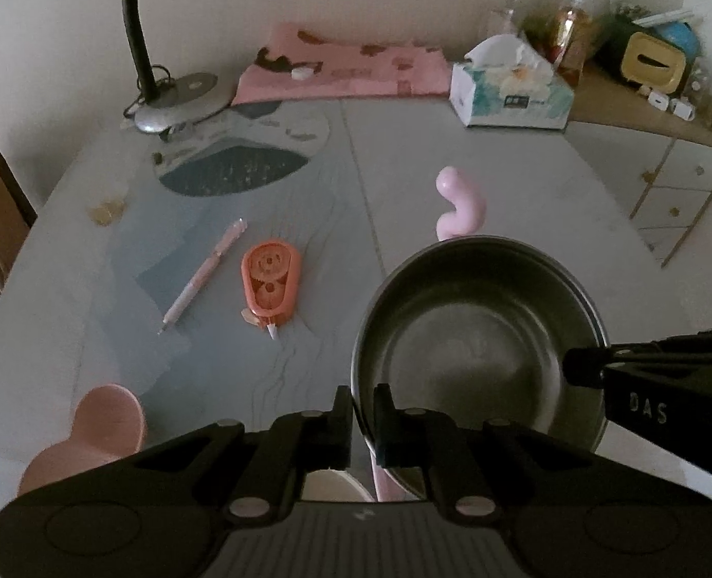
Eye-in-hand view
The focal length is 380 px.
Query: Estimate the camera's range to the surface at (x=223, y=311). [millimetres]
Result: 314mm
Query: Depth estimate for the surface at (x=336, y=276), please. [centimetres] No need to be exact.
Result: 33cm
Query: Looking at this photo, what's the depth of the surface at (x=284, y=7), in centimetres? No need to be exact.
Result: 59cm
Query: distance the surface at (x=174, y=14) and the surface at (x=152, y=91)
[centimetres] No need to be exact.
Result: 22cm
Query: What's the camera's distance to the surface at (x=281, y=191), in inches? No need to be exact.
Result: 16in
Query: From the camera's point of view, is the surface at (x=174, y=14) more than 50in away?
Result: Nope
